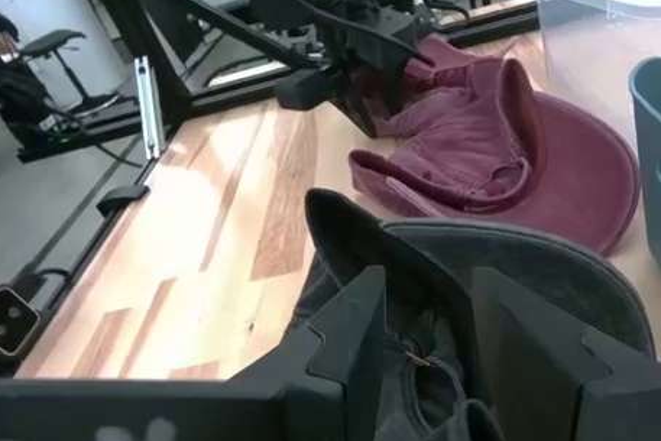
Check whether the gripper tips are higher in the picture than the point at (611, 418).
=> yes
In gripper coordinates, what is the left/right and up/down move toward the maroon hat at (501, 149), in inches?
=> right: 3.6 inches; down: 1.8 inches
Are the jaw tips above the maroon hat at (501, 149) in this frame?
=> no
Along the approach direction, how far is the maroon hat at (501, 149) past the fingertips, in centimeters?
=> around 30.9 centimeters
